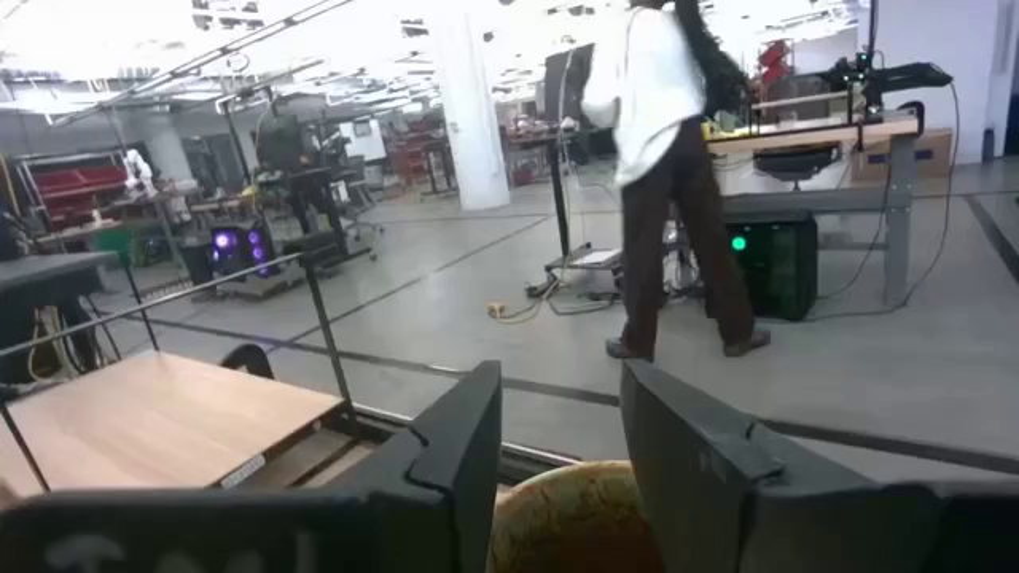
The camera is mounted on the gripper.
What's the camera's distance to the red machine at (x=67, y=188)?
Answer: about 469.9cm
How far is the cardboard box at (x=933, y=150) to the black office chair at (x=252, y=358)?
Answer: about 561.6cm
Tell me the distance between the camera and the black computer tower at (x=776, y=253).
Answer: about 247.6cm
